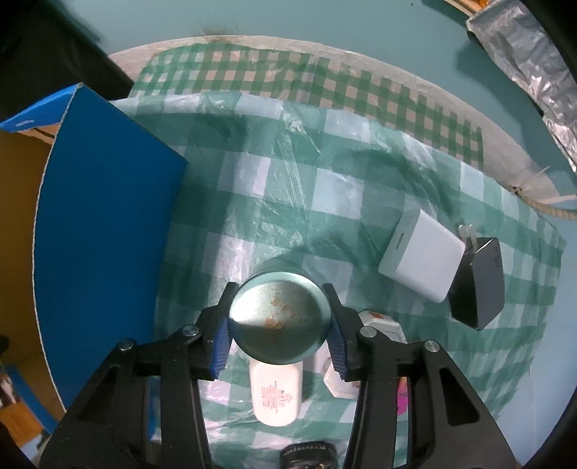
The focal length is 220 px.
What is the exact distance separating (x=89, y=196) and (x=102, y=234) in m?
0.022

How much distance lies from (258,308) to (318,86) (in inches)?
21.99

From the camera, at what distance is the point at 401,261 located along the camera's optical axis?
0.117 metres

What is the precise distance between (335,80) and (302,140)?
0.473m

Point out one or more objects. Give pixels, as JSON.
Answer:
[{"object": "wall", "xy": [324, 21]}, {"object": "rope", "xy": [551, 209]}]

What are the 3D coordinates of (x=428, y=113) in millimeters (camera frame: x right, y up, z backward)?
(424, 341, -458)

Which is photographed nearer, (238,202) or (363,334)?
(363,334)

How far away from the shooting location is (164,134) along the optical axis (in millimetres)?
153

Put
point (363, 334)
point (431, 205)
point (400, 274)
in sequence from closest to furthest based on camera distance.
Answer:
point (363, 334)
point (400, 274)
point (431, 205)

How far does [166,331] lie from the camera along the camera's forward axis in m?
0.152

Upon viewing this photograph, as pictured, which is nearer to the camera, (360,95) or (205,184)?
(205,184)

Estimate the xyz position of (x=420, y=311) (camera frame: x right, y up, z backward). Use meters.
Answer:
(0.111, -0.062, -0.142)

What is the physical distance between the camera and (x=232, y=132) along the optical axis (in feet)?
0.492

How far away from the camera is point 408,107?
1.521ft

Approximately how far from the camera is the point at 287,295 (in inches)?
3.44

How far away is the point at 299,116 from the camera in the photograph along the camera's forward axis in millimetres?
147

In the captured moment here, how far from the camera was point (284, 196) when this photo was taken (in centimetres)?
14.8

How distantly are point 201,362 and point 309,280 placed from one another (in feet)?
0.174
